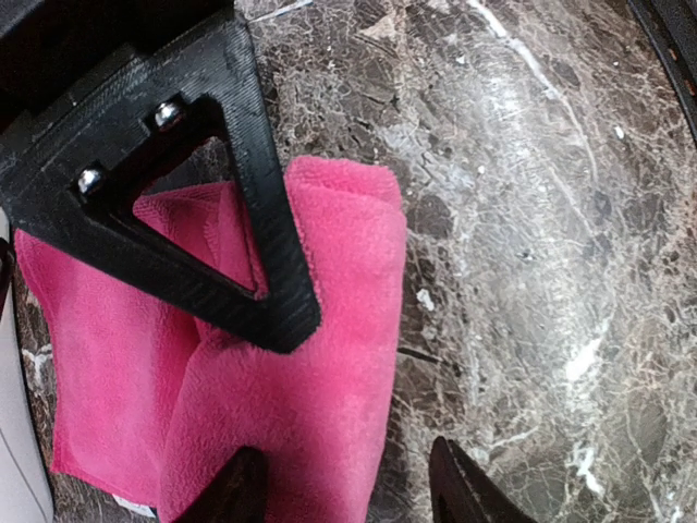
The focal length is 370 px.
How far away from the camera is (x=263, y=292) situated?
0.088 m

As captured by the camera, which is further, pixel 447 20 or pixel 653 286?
pixel 447 20

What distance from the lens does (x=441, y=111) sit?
130 millimetres

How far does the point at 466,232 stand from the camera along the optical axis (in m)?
0.126

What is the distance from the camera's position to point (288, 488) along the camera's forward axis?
8.9cm

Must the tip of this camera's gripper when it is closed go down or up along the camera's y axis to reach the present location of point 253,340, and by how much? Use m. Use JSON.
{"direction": "up", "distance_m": 0.035}

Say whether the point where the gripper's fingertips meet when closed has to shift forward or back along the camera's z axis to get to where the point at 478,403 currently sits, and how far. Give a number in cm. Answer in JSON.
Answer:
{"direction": "forward", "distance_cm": 3.0}

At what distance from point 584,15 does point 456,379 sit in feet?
0.547

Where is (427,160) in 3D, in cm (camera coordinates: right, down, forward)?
(3.2, -3.7, 13.1)

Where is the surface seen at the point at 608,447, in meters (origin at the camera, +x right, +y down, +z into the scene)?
(0.106, 0.073, 0.108)

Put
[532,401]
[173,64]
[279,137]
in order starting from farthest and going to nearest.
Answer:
[279,137] > [532,401] > [173,64]

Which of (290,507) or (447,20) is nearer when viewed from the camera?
(290,507)

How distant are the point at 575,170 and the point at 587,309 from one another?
2.03 inches

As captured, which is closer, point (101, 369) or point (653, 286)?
point (653, 286)

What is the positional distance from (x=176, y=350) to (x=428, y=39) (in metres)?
0.161

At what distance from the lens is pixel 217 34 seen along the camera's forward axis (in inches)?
2.41

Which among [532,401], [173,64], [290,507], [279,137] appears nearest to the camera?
[173,64]

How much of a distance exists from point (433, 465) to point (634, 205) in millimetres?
119

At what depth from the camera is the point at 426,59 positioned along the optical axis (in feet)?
0.433

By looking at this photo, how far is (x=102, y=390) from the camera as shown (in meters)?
0.147

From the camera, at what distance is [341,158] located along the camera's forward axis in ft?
0.452

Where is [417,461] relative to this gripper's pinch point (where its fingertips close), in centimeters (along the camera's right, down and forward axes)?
(2.7, 2.1, 3.3)

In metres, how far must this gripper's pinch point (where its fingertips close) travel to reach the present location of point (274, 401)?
0.026

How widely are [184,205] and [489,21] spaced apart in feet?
0.473

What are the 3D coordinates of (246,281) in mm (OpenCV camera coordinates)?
(-24, 5, 94)

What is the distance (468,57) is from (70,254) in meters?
0.149

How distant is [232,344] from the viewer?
9.9 centimetres
